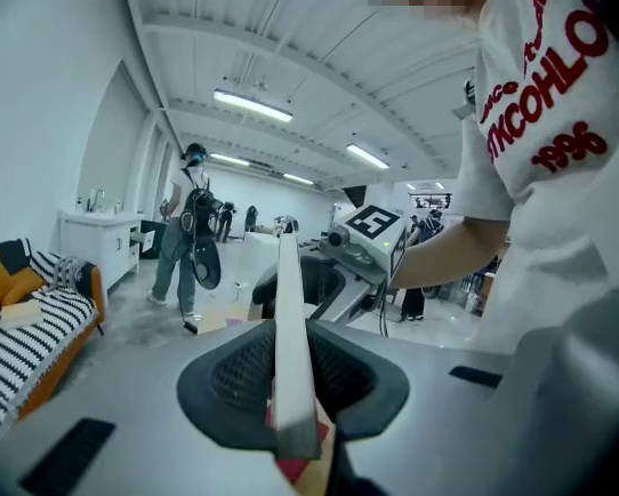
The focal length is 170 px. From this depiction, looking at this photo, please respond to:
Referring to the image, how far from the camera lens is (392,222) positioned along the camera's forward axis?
0.210 meters

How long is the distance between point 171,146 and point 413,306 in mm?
6551

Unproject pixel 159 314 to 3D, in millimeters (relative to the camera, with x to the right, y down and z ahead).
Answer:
(-1427, 686, 1272)

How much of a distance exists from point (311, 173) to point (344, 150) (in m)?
1.598

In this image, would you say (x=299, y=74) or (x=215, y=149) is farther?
(x=215, y=149)

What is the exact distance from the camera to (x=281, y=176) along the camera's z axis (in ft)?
16.809

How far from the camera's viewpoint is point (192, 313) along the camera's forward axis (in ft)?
4.872

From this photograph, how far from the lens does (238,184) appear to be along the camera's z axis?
15.345ft

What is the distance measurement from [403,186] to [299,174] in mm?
3406

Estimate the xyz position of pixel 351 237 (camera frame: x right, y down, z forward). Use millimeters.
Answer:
(54, -14, 222)

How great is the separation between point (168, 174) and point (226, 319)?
17.268 ft

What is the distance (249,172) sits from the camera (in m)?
4.700

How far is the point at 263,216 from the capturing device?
5208 mm

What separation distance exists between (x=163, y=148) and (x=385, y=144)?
5.238m

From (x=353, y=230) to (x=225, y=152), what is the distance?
540.7cm

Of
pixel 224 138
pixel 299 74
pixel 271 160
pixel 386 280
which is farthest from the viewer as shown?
pixel 271 160

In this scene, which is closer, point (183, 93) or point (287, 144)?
point (183, 93)

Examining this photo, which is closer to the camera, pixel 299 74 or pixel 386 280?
pixel 386 280

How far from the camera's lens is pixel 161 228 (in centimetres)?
234.3

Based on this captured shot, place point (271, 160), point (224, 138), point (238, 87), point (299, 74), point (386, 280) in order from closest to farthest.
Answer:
point (386, 280) → point (299, 74) → point (238, 87) → point (224, 138) → point (271, 160)

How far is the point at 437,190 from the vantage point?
481.8 cm

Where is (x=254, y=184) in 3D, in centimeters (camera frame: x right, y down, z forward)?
(-167.0, -193.8, 488.0)

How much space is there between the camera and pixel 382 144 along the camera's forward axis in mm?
3397
